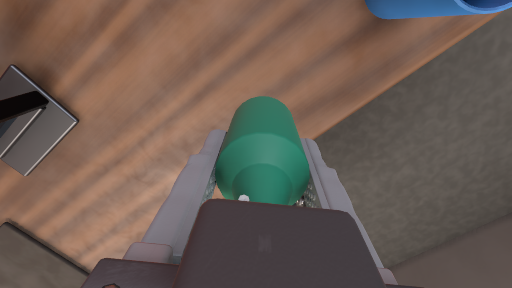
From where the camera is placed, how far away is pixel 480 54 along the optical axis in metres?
1.004

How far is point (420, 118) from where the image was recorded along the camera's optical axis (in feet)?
3.695

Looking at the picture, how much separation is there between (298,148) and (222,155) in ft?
0.119

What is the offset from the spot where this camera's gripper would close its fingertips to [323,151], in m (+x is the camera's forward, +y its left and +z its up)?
(1.043, -0.326, -0.036)

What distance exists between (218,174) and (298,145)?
4.2cm

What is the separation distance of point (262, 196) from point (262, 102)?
8.4cm

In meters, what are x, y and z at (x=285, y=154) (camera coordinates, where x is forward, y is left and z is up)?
(0.113, -0.013, -0.005)

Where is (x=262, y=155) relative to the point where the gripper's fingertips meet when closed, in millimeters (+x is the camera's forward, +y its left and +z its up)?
(-59, 1, -4)

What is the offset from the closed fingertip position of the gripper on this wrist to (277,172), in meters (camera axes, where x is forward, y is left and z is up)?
(-0.062, -0.005, -0.011)

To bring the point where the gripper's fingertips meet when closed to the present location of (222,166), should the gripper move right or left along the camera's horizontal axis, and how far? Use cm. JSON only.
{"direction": "left", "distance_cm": 2.0}

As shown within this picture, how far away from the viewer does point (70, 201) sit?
0.393m

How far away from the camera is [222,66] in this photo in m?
0.298

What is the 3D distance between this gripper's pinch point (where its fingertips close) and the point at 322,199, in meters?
0.071

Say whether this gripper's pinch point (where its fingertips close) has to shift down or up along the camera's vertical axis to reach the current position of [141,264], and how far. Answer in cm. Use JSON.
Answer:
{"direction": "down", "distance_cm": 2.8}

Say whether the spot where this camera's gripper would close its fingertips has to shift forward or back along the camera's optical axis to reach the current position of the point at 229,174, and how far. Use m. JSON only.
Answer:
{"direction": "back", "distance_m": 0.054}

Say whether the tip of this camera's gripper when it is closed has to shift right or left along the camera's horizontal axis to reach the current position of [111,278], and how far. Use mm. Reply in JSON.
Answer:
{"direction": "left", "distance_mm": 36}

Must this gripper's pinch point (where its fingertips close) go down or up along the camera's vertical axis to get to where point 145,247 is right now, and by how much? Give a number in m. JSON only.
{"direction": "down", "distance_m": 0.029}

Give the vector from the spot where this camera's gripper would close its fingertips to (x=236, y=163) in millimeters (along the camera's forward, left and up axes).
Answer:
(-56, 13, -8)

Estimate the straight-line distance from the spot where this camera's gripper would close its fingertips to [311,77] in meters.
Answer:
0.167

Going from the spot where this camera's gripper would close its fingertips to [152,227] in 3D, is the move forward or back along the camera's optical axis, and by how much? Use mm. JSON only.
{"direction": "back", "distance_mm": 86}
